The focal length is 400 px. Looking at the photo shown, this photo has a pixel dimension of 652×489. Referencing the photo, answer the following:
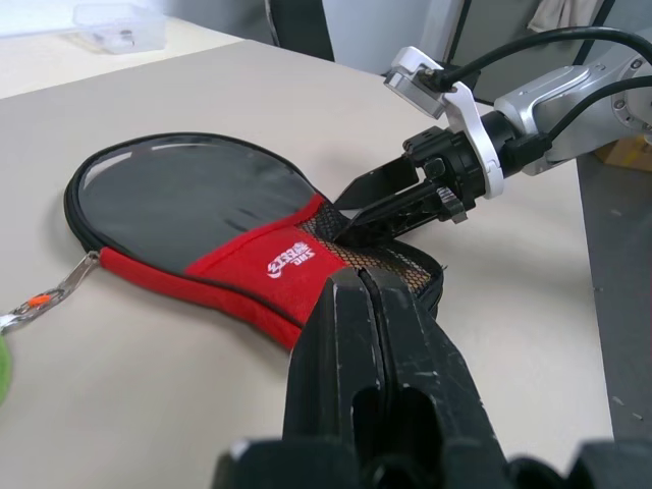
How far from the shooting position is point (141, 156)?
34.8 centimetres

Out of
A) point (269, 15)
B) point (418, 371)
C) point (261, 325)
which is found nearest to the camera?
point (418, 371)

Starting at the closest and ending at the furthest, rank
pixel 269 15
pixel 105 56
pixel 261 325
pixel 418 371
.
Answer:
pixel 418 371 → pixel 261 325 → pixel 105 56 → pixel 269 15

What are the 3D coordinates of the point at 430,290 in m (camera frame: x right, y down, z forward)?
(0.066, 0.027, 0.252)

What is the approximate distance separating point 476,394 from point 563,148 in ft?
0.889

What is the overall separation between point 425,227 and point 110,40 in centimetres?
66.3

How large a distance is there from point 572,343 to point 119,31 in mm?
839

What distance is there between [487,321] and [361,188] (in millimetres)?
132

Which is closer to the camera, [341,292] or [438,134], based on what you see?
[341,292]

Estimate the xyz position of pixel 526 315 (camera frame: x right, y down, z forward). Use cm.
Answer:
(13.8, 4.7, 27.4)

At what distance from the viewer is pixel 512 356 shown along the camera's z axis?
0.809 feet

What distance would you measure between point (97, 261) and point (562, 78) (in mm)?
330

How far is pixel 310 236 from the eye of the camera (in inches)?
11.08

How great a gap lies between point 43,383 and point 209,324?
84 mm

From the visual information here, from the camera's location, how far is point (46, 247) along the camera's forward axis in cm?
27.2

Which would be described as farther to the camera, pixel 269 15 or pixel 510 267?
pixel 269 15

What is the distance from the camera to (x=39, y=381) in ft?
0.648

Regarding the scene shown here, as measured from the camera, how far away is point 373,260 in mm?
275

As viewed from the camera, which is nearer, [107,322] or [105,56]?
[107,322]

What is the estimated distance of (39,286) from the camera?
0.245m

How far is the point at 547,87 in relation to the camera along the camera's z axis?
0.270m

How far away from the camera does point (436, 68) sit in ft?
0.829

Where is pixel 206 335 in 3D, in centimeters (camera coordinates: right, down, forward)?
(-6.6, 5.0, 22.6)
